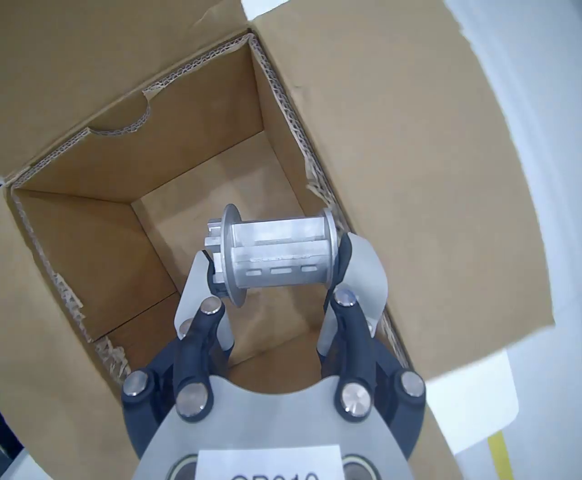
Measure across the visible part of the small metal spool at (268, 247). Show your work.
Actual span ≈ 6.2 cm
Edges: (213, 261), (337, 230)
Span in pixels = √((337 − 213)² + (261 − 230)²) = 128 px
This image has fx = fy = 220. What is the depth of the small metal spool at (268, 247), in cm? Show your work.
Depth = focal length × actual span ÷ span in pixels = 220 × 6.2 ÷ 128 = 10.7 cm
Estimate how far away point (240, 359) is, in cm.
32.9
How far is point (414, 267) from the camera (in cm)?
16.0
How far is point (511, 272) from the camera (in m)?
0.153
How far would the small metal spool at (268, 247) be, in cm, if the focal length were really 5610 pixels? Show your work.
Depth = focal length × actual span ÷ span in pixels = 5610 × 6.2 ÷ 128 = 271.7 cm
